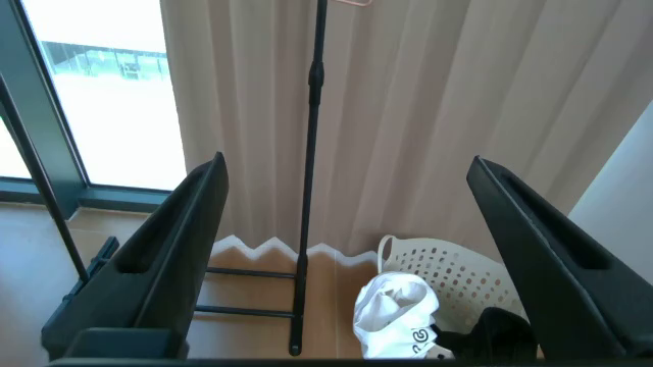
1. Tell me the distance from the camera to the spot at pixel (566, 73). In inches, please.
36.4 inches
2. How far would I have to move to get from the spot at pixel (447, 105) to the spot at pixel (566, 73) in a straight line (inches)?
13.3 inches
3. Range to the spot at pixel (409, 312) (inches)?
31.3 inches
